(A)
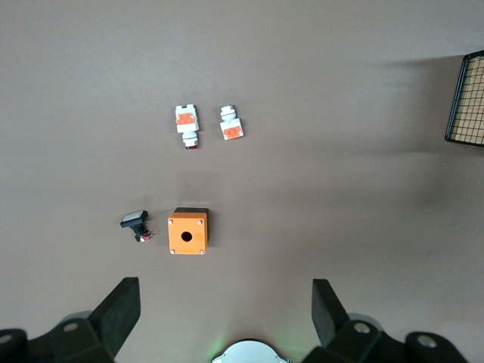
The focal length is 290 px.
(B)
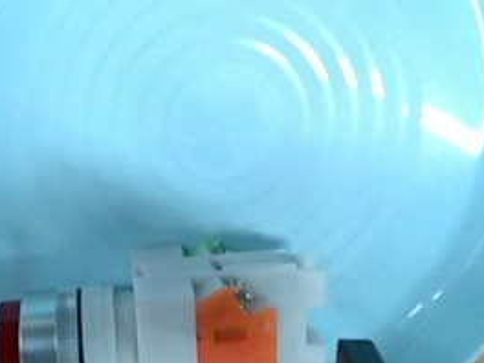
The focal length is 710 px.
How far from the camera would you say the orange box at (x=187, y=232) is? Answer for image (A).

Approximately 0.589 m.

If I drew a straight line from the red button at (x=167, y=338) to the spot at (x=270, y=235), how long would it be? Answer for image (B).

Roughly 0.045 m in a straight line.

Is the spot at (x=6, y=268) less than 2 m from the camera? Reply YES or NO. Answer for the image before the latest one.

YES.

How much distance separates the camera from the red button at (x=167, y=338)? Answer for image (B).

It's roughly 0.173 m from the lens.

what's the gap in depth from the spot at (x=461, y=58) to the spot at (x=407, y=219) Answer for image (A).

Around 0.084 m, I think.

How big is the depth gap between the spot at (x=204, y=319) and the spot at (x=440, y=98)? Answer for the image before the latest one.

Depth difference is 0.145 m.

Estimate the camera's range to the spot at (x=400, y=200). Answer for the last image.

0.207 m or so.

